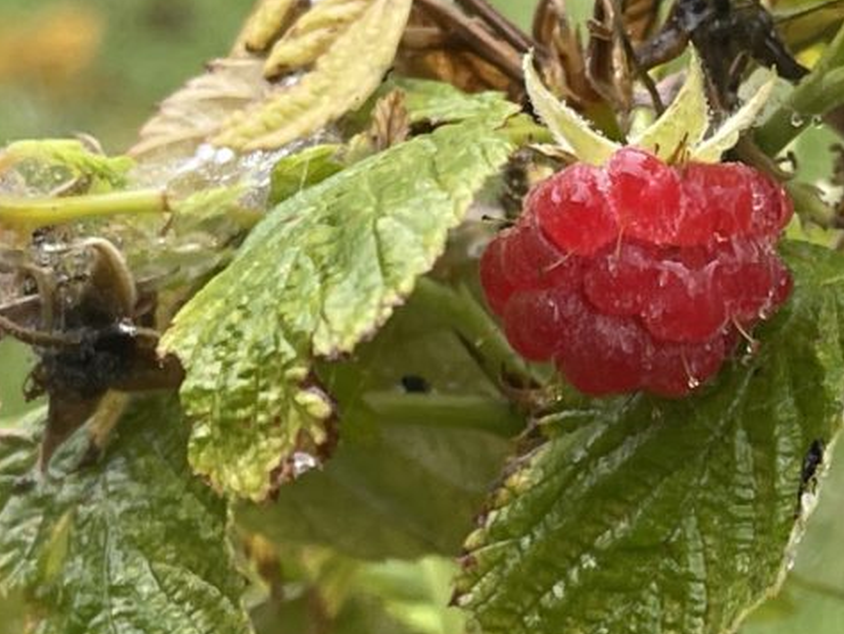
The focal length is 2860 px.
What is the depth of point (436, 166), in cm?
16.8
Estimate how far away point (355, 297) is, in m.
0.16
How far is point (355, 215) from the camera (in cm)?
16.9
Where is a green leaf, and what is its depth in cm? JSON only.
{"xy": [650, 552], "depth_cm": 17.2}
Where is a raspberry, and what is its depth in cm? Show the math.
Position in the image: (641, 272)
Opposite edges: (495, 306), (784, 229)
Size in pixels = sqrt((784 - 495)^2 + (306 - 229)^2) = 299 px
Real size: about 1.8 cm
Depth = focal length * real size / size in pixels = 2860 * 1.8 / 299 = 17.2 cm
